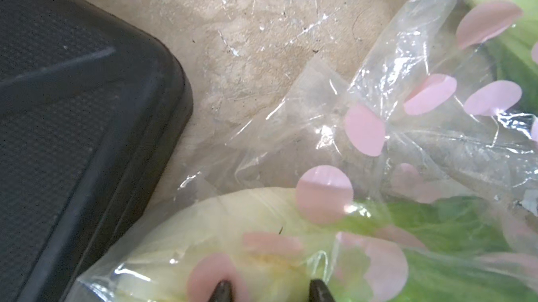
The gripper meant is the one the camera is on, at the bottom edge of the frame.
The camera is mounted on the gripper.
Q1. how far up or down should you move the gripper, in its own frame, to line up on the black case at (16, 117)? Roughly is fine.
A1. up: 6 cm

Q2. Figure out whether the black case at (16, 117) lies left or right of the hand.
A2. left

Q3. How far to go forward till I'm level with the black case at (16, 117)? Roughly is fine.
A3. approx. 2 cm

